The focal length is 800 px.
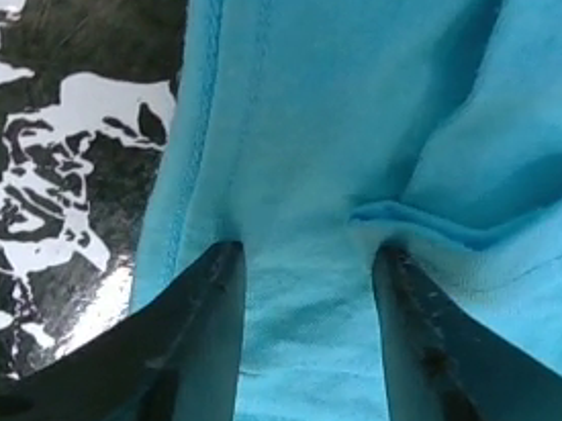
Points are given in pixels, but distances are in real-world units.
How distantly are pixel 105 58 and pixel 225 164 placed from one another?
27mm

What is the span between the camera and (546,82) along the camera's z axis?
0.127m

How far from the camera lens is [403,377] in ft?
0.400

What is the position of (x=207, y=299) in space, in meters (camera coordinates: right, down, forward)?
(-0.011, 0.013, 0.118)

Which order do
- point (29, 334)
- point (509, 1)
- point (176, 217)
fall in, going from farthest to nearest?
point (29, 334), point (176, 217), point (509, 1)

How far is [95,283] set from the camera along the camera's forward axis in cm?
15.8

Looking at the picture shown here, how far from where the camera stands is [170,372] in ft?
0.300

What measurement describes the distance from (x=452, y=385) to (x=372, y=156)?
6.1 centimetres

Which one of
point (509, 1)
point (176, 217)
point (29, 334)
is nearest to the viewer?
point (509, 1)

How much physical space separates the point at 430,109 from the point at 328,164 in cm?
2.0

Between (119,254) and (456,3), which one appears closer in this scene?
(456,3)

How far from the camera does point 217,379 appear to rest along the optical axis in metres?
0.128

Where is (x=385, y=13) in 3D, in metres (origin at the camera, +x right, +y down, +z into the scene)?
(0.016, -0.031, 0.122)

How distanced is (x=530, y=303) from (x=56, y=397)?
4.19 inches

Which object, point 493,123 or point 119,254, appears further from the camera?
point 119,254

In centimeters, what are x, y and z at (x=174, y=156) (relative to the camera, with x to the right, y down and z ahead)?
(-1.8, -0.9, 13.6)

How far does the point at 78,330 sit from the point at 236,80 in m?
0.068

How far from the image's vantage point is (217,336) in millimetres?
125

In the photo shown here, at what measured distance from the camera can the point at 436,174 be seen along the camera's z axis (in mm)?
141

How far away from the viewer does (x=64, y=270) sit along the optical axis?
15.6 centimetres

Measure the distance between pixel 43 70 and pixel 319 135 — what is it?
0.154 feet

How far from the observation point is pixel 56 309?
6.39 inches
